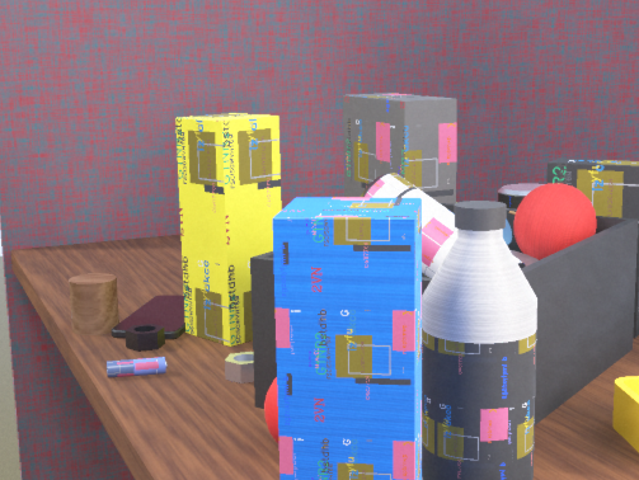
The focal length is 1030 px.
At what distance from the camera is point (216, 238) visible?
95.8 cm

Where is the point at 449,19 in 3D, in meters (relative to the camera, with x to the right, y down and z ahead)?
(0.207, -0.352, 1.654)

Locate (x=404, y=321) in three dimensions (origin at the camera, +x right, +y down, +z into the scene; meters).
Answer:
(0.042, 0.040, 0.509)

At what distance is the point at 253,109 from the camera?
1.553m

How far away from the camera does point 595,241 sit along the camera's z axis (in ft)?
2.720

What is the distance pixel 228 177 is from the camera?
0.940m

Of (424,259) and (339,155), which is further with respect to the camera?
(339,155)

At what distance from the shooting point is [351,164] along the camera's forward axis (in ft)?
3.870

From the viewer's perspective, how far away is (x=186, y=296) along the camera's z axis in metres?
1.007

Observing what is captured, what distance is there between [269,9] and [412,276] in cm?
110.0

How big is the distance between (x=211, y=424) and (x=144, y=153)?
2.604 feet

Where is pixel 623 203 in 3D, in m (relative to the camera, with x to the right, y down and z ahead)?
(0.280, -0.033, 0.955)

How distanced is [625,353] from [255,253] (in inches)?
13.73

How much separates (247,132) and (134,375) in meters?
0.243

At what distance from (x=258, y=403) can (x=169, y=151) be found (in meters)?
0.774

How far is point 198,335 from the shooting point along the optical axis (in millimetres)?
1001

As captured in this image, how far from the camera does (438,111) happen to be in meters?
1.066

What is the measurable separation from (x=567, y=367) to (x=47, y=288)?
658 millimetres

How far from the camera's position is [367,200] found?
1.826 ft
